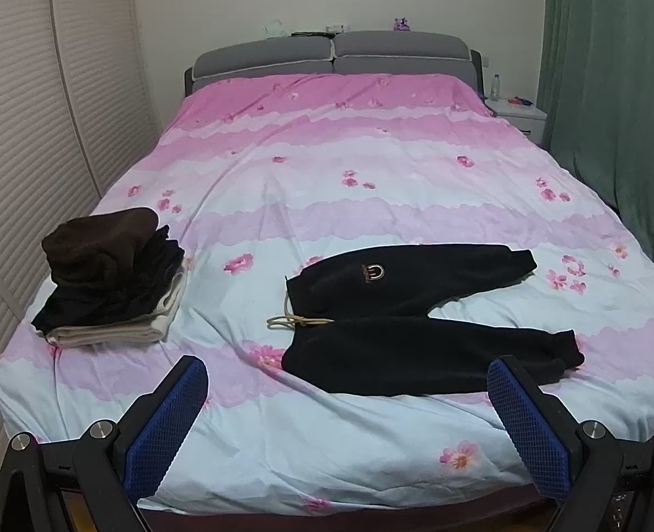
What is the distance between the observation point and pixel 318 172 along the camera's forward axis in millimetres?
930

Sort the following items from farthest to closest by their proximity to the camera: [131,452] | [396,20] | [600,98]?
[396,20], [600,98], [131,452]

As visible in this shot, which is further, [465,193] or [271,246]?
[465,193]

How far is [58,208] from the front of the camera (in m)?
1.27

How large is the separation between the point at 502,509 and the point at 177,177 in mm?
1275

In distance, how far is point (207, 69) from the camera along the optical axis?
1782mm

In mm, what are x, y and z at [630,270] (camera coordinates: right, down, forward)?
(755, 13, 598)

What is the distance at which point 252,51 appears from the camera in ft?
5.78

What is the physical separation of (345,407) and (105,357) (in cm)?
49.7

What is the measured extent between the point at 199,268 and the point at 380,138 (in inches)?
28.87

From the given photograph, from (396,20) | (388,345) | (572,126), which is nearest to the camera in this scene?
(388,345)

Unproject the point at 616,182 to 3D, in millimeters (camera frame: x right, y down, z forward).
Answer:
(1601, -465, 1335)

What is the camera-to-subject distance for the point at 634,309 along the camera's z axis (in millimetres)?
511

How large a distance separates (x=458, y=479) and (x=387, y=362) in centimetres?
21.6

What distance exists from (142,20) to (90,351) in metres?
2.37

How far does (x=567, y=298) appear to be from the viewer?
578 millimetres

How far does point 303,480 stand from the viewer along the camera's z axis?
1.278 feet

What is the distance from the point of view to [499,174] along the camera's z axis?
88.8 centimetres

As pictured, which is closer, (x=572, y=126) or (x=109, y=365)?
(x=109, y=365)

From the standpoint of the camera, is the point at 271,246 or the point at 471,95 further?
the point at 471,95

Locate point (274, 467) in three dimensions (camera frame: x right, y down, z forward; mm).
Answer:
(-75, 277, 407)

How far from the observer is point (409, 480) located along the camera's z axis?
0.38 m

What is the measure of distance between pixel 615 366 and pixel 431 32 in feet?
7.36
